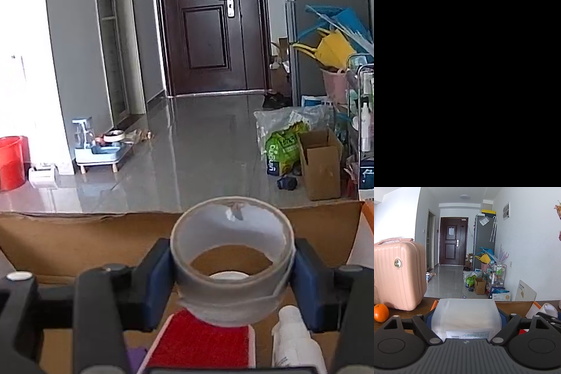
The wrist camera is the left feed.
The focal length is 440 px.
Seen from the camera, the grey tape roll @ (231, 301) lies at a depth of 12.1 cm.
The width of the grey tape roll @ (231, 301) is 3.6 cm.
